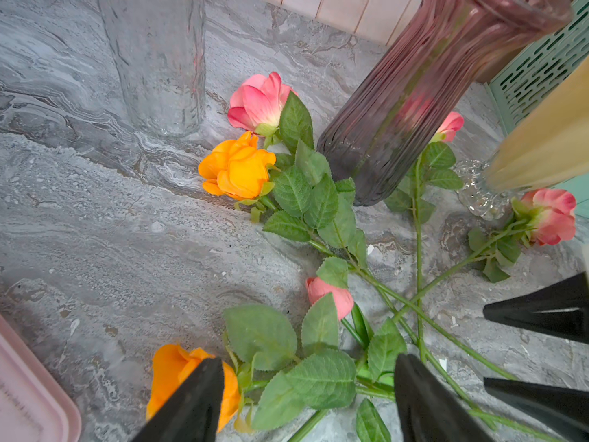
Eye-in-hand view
### If you stood facing the lens, would the purple vase be on your right compared to the pink rose at [257, 101]?
(1) no
(2) yes
(1) no

### Which of the pink rose at [257, 101] or the purple vase could the wrist camera touch with a longer straight move?
(1) the pink rose
(2) the purple vase
(1) the pink rose

### In the camera image, which side of the purple vase, right or left, is the one farther from the gripper?
(1) right
(2) left
(1) right

### Using a heat-style depth colormap where near is light and far is dark, would the purple vase or the pink rose at [257, 101] be the darker patch? Select the pink rose at [257, 101] or the purple vase.
(1) the pink rose
(2) the purple vase
(1) the pink rose

